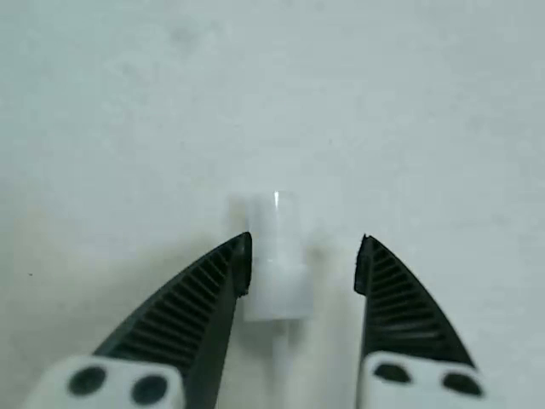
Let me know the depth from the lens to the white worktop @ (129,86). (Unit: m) 0.169
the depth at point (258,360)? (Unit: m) 0.140
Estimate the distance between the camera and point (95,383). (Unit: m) 0.078
